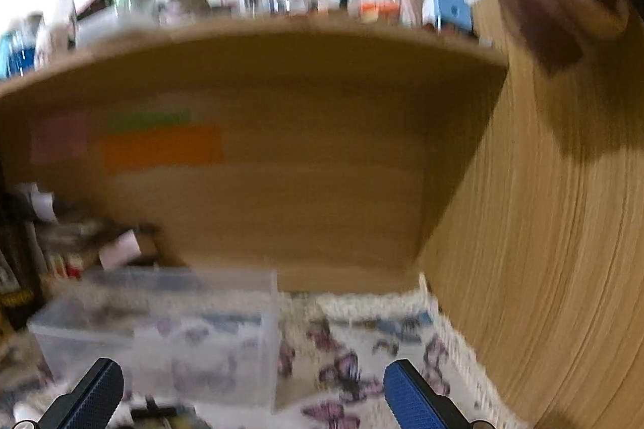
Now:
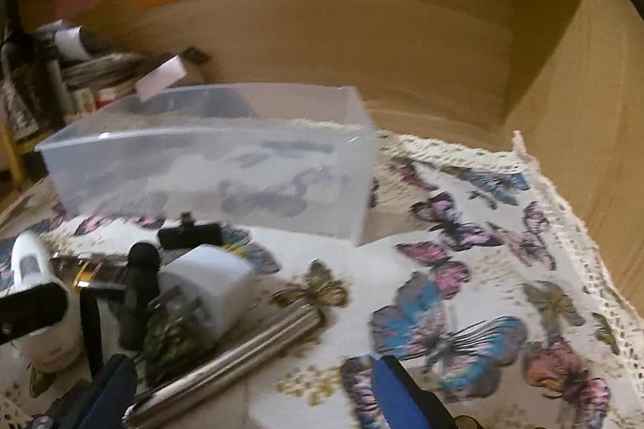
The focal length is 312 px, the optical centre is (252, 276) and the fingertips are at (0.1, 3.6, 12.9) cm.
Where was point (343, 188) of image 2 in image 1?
[263, 365]
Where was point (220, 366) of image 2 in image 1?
out of view
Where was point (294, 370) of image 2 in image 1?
out of view
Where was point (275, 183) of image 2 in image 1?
[213, 363]
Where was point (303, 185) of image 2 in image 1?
[234, 363]
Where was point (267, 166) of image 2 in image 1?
[207, 345]
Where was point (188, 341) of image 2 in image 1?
out of view
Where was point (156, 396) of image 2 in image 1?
out of view
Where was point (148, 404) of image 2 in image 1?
out of view
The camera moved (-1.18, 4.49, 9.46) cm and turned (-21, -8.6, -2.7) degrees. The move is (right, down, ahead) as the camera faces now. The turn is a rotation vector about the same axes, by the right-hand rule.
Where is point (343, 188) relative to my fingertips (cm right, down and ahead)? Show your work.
In image 1: (263, 365)
Lens distortion: too large to triangulate
Depth: about 17.7 cm
Right of the camera: about 5.5 cm
Down from the camera: about -5.3 cm
Offset = (right, down, depth) - fingertips = (5.5, -5.3, 17.7) - (0.1, 3.6, 12.9) = (5.4, -8.9, 4.8) cm
Is that point where the fingertips would close? no
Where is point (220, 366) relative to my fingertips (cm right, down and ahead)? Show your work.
In image 1: out of view, so can't triangulate
Depth: about 13.0 cm
Right of the camera: about -1.4 cm
Down from the camera: about 3.9 cm
Offset = (right, down, depth) - fingertips = (-1.4, 3.9, 13.0) - (0.1, 3.6, 12.9) = (-1.5, 0.3, 0.1) cm
Is that point where the fingertips would close? yes
